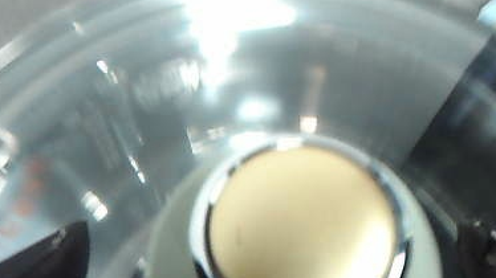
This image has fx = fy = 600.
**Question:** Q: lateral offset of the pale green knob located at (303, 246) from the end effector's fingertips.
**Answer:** My estimate is 0.6 cm to the right.

